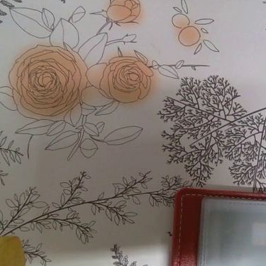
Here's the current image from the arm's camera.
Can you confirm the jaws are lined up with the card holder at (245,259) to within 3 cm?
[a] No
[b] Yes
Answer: [a]
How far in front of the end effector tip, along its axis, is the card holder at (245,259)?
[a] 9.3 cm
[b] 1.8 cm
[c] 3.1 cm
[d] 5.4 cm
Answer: [c]
